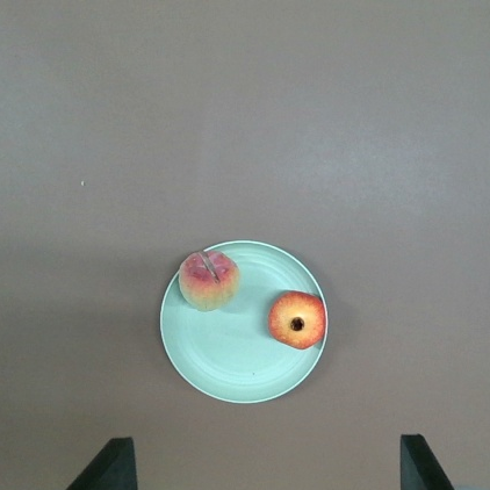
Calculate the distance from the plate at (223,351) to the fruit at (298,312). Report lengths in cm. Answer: Roughly 13.3cm.
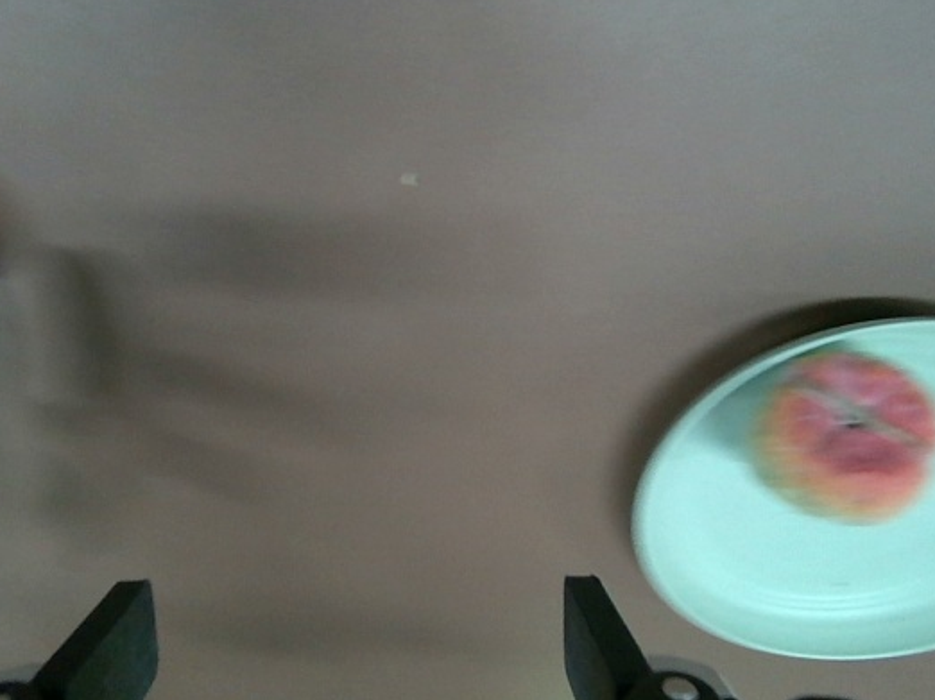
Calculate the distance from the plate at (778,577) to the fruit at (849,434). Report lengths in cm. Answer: Roughly 14.5cm.
